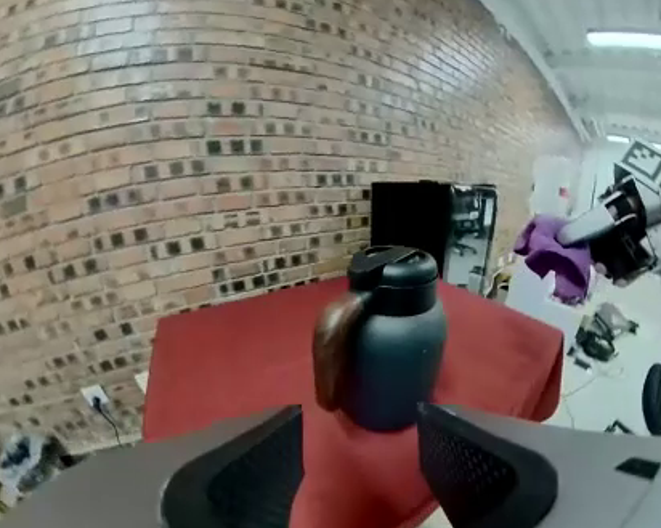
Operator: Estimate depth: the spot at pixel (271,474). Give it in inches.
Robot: 2.6 in
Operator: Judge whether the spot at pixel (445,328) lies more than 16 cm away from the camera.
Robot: yes
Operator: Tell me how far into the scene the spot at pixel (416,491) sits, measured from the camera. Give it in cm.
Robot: 18.2 cm
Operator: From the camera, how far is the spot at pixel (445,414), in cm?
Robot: 6.9 cm
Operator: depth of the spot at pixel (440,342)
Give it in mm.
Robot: 232 mm
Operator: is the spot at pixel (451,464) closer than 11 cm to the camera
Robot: yes
